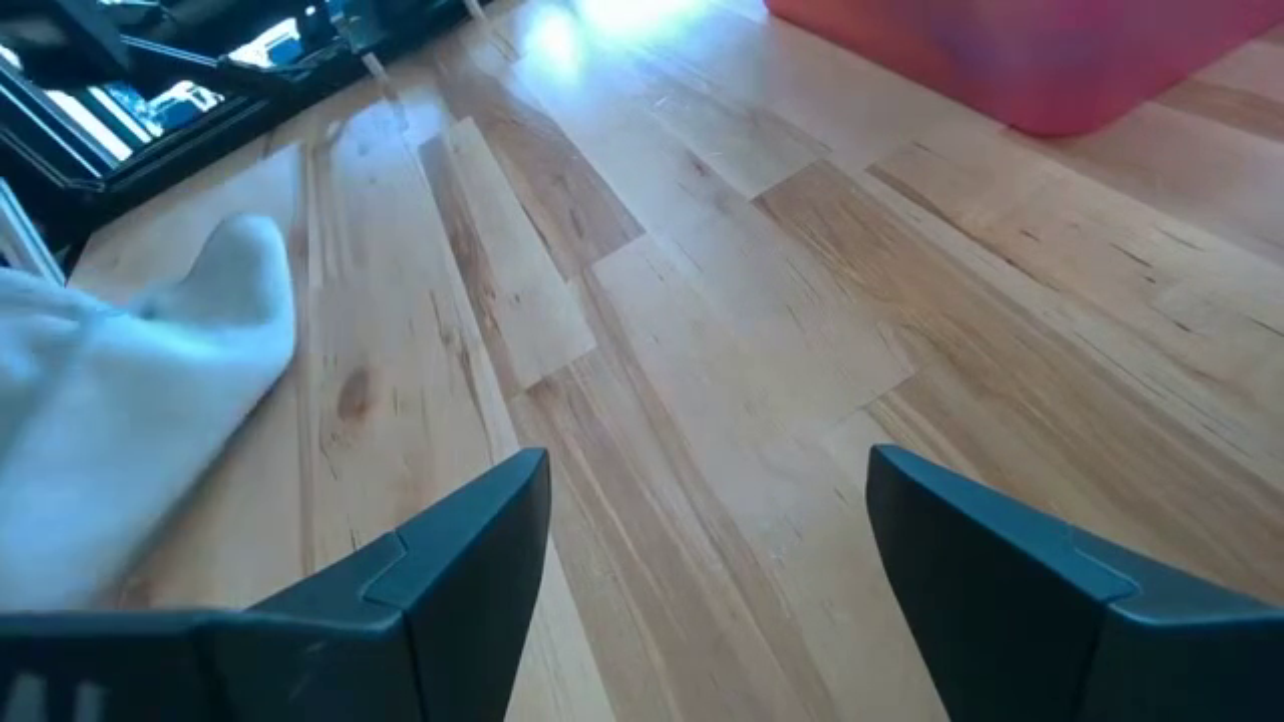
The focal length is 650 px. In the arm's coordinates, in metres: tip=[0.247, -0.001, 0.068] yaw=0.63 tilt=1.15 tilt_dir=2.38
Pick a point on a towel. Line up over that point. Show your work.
Towel: pixel (135, 382)
Going straight down, the gripper lands at: (810, 640)
Error right in the image ≈ -0.253 m
Error up in the image ≈ 0.119 m
Image right, in the arm's axes = (cos(yaw), sin(yaw)) = (cos(0.63), sin(0.63)) = (0.808, 0.589)
Image up, in the arm's axes = (-sin(yaw), cos(yaw)) = (-0.589, 0.808)
Move = error right × image right + error up × image up = -0.253 × (0.808, 0.589) + 0.119 × (-0.589, 0.808) = (-0.275, -0.053) m
Target = tip + move = (0.247, -0.001) + (-0.275, -0.053) = (-0.028, -0.054) m
Distance to move = √((-0.275)² + (-0.053)²) = 0.280 m
Already lined up (within 0.02 m)? 0.280 ≥ 0.02, so no
